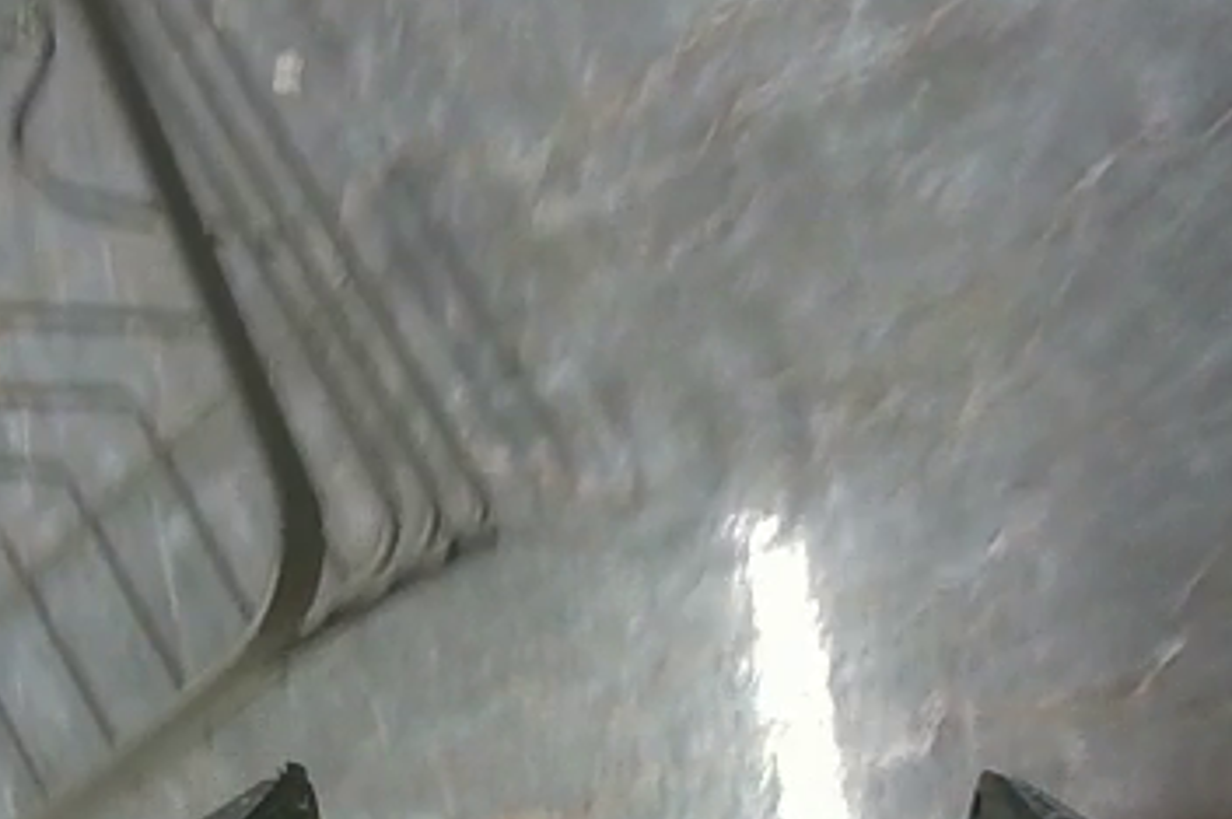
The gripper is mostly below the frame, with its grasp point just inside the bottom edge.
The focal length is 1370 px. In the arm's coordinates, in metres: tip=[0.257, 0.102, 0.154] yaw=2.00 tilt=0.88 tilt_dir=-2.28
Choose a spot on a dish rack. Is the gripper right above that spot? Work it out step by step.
Dish rack: at (1, 404)
Where the gripper would land: (962, 663)
Gap right in the image ≈ -0.270 m
Gap up in the image ≈ 0.060 m
Image right, in the arm's axes = (cos(yaw), sin(yaw)) = (cos(2.00), sin(2.00)) = (-0.416, 0.909)
Image up, in the arm's axes = (-sin(yaw), cos(yaw)) = (-0.909, -0.416)
Move = gap right * image right + gap up * image up = -0.270 * (-0.416, 0.909) + 0.060 * (-0.909, -0.416) = (0.058, -0.270) m
Target = tip + move = (0.257, 0.102) + (0.058, -0.270) = (0.315, -0.168) m
Distance to move = sqrt(0.058^2 + (-0.270)^2) = 0.276 m
Lined up (within 0.02 m)? 0.276 >= 0.02, so no
